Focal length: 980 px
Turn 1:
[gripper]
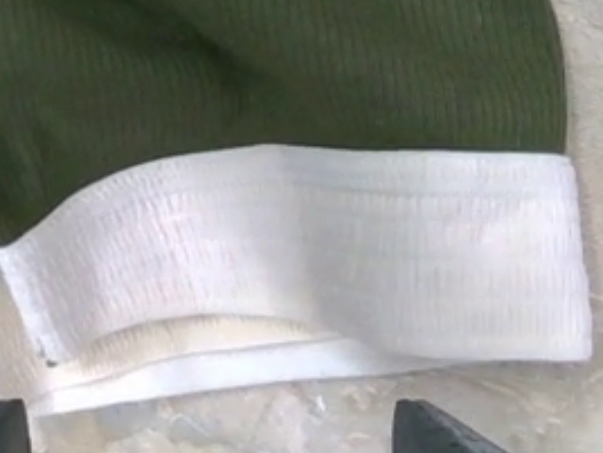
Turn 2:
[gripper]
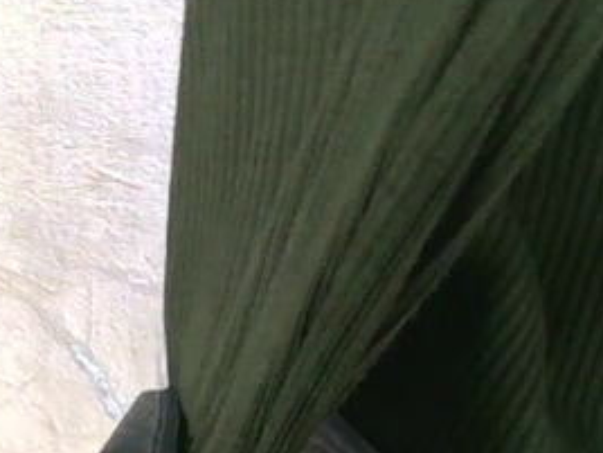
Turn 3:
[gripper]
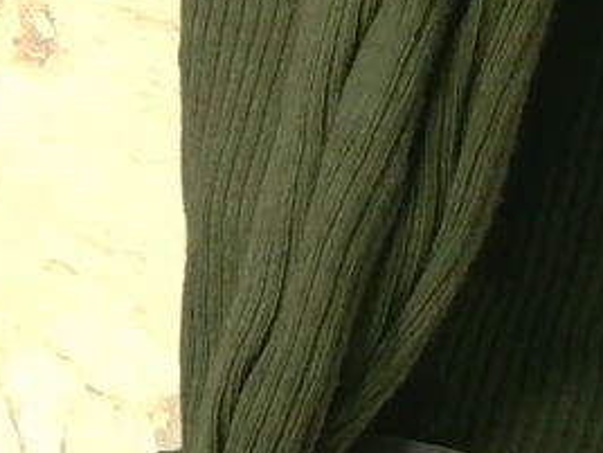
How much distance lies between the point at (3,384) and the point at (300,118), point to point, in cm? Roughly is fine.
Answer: 13 centimeters
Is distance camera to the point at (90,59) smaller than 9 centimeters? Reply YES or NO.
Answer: NO
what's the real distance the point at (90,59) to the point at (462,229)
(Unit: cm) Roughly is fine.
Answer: 11 centimeters
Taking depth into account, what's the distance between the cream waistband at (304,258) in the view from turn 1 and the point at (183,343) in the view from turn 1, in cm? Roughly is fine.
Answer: 4 centimeters
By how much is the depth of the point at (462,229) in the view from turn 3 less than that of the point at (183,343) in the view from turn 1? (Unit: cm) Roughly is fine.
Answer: 11 centimeters
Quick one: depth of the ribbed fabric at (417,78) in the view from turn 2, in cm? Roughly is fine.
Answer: 10 centimeters
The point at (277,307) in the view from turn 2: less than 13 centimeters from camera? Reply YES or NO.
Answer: YES
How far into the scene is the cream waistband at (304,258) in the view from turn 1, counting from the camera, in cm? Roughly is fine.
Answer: 20 centimeters
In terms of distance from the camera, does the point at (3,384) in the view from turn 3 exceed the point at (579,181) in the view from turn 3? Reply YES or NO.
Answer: YES
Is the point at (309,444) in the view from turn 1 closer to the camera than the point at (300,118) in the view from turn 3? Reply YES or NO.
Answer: NO
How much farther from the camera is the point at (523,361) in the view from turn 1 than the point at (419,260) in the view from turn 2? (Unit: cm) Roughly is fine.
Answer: 9 centimeters
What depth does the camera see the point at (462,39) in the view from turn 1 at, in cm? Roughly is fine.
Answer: 18 centimeters
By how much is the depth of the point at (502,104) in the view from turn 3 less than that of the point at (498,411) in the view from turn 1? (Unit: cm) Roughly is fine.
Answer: 10 centimeters
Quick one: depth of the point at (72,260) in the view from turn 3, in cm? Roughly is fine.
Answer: 19 centimeters
